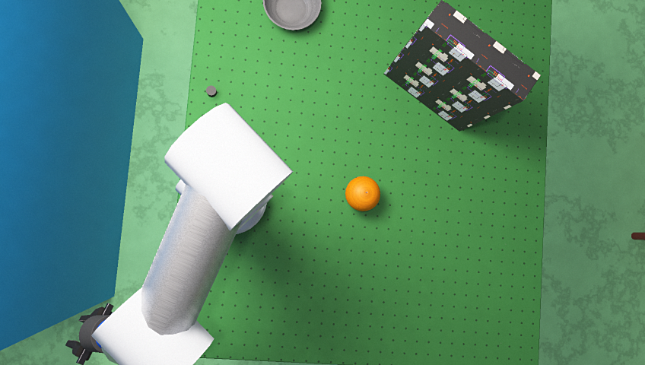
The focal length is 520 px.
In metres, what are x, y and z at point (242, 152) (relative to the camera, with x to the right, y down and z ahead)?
(-0.093, -0.035, 0.603)

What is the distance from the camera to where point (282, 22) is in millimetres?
1053

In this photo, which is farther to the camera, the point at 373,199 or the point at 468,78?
the point at 373,199

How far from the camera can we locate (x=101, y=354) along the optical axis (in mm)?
1704

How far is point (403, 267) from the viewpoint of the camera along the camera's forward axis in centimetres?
104.9

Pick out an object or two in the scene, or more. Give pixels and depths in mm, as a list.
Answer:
- box [460, 70]: 863 mm

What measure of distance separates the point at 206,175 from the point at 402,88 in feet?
1.957

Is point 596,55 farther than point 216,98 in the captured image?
Yes

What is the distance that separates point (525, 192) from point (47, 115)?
3.332 ft

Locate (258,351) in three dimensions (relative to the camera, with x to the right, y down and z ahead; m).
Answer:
(-0.124, 0.326, 1.002)

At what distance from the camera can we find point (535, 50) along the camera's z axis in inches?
44.19

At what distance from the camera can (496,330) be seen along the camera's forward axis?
3.479ft

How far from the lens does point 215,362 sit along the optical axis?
1745 millimetres

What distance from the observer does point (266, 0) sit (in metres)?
1.034

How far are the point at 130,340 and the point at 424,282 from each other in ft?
1.973

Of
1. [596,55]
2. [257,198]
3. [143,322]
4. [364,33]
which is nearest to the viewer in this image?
[257,198]

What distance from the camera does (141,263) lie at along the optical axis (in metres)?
1.743

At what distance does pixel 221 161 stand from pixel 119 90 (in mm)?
1128
